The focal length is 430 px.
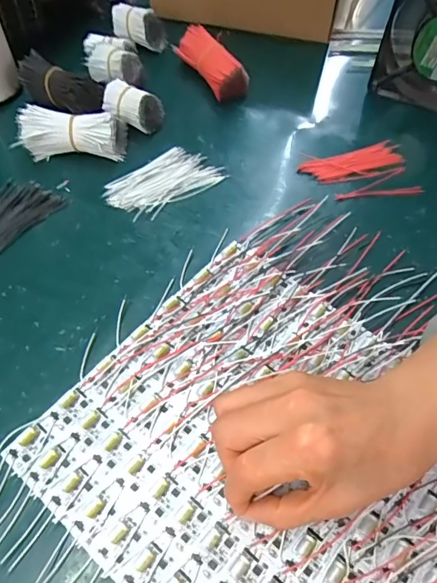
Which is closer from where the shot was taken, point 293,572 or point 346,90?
point 293,572

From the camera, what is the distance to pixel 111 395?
300 mm

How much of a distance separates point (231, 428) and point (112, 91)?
0.350m

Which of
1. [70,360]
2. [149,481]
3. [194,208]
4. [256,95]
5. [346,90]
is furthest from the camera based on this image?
[256,95]

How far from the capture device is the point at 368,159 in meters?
0.429

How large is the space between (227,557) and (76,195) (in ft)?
1.054

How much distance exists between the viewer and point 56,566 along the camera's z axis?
0.787 feet

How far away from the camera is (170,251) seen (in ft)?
1.222

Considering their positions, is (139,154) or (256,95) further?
(256,95)

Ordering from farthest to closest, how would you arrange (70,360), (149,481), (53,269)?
(53,269), (70,360), (149,481)

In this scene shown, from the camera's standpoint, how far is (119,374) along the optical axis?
30.9 cm

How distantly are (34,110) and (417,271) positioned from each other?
36.4 cm

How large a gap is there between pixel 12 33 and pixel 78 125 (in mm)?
188

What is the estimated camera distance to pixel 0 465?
0.887ft

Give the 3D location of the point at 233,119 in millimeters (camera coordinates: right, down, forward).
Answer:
(14, -167, 451)

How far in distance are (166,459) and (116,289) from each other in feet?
0.465

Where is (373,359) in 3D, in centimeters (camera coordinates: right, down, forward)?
(11.4, 5.1, 31.7)

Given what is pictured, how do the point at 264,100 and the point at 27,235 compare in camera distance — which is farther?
the point at 264,100

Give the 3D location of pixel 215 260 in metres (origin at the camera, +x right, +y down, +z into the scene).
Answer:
(-0.002, -0.025, 0.366)

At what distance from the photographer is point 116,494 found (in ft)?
0.864

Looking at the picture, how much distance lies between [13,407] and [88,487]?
80 millimetres

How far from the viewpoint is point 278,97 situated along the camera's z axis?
57.0cm

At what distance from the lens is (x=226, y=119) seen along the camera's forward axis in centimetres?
45.2
